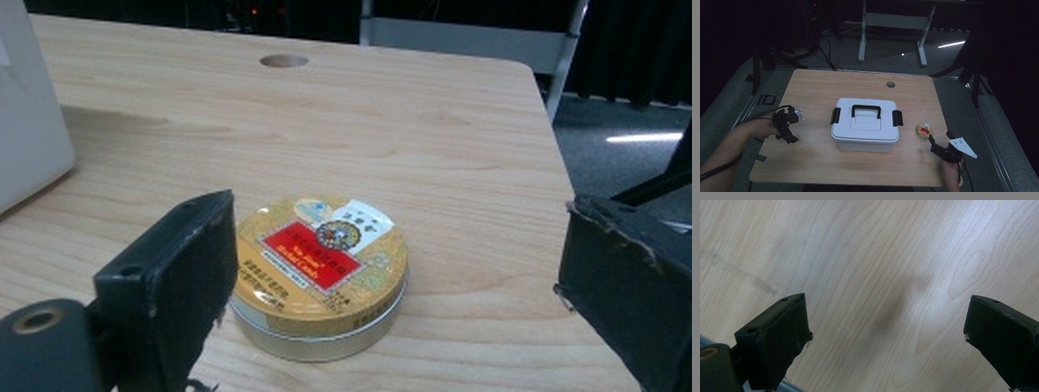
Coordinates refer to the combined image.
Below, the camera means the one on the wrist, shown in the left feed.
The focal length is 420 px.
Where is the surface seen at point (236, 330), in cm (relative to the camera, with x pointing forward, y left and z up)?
(15.7, 4.1, -5.0)

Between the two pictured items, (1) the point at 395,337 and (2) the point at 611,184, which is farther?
(2) the point at 611,184

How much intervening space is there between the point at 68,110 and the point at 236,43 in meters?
0.22

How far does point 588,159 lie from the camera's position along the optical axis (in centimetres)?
150.3

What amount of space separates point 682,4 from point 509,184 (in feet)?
6.73

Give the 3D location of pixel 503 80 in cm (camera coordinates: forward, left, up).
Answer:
(40.5, -15.4, 11.3)

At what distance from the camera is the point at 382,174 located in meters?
0.25

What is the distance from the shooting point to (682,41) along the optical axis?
1.73 metres

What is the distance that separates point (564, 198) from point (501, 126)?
9.4 cm

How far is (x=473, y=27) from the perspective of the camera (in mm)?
1485

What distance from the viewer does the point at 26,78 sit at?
0.20 m

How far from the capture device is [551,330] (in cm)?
15.9

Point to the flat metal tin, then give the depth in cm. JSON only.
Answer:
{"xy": [321, 274], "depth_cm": 14.9}

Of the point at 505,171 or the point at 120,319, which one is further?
the point at 505,171

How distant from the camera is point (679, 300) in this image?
0.06 m

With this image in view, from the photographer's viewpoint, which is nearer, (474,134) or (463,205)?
(463,205)

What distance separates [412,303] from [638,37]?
7.000ft

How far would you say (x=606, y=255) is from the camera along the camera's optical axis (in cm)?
7.9
